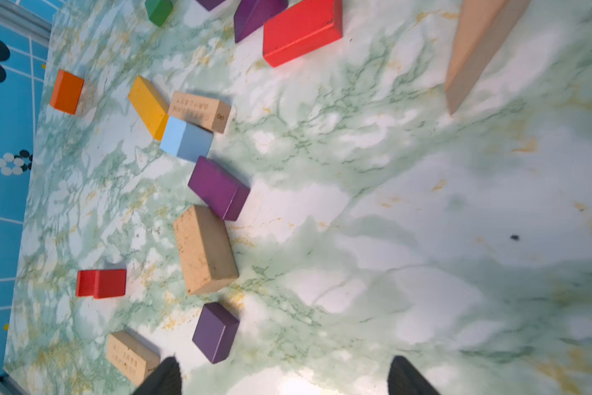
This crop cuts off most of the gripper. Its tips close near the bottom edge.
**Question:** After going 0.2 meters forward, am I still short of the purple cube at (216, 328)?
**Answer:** Nope

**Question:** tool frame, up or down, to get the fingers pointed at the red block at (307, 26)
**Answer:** Up

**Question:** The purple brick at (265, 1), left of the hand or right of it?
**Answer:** Left

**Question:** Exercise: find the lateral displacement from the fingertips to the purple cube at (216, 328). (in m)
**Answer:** Left by 0.045 meters

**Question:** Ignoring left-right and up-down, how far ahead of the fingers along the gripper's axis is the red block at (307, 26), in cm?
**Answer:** ~16.6 centimeters

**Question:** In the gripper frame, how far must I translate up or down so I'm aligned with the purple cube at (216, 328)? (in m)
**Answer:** Down by 0.077 meters

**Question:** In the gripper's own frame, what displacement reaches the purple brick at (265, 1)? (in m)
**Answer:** Left by 0.012 meters / up by 0.126 meters / forward by 0.206 meters

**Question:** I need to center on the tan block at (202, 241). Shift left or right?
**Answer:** Left

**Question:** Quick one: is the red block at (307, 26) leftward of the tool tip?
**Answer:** Nope

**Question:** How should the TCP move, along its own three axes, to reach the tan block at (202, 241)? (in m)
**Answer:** Left by 0.055 meters / down by 0.024 meters / forward by 0.114 meters

